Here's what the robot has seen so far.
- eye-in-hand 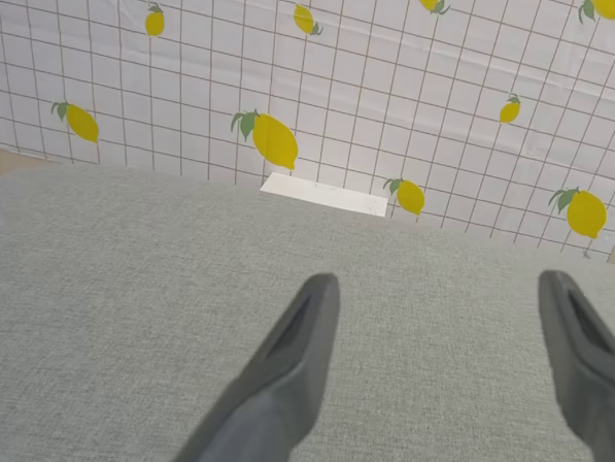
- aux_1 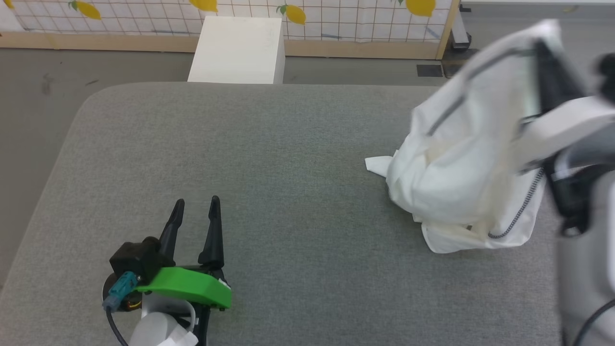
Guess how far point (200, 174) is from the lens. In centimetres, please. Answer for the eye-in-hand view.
99 centimetres
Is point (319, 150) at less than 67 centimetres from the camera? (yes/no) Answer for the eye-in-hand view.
No
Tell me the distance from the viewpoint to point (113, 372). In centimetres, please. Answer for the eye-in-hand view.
25 centimetres
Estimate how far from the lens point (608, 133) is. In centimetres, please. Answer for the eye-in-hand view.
80 centimetres
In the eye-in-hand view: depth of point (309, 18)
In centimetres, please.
82 centimetres
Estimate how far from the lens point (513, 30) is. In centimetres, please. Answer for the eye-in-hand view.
76 centimetres
